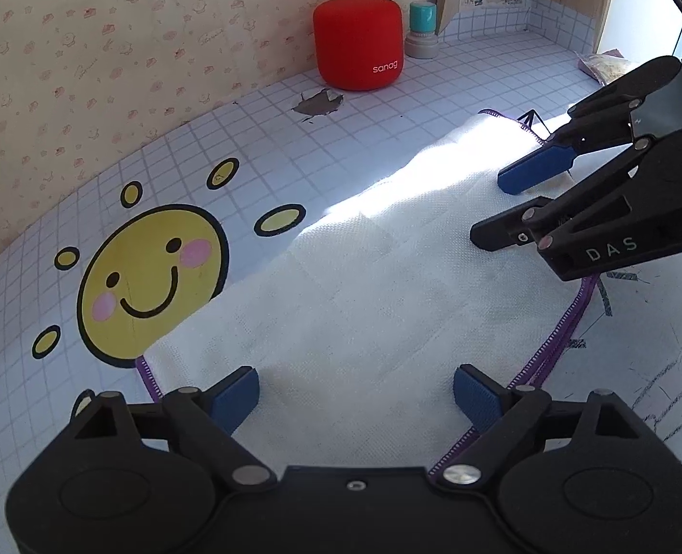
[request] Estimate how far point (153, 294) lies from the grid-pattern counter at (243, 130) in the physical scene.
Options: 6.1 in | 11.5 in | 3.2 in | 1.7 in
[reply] 6.1 in
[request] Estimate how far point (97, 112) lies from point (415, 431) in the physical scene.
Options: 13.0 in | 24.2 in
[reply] 13.0 in
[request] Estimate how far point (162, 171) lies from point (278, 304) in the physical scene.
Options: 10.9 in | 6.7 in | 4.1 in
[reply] 6.7 in
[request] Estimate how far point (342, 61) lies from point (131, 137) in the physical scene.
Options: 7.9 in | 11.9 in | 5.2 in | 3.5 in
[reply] 7.9 in
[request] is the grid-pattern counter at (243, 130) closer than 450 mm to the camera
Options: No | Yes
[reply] Yes
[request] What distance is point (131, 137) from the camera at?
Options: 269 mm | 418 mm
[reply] 269 mm
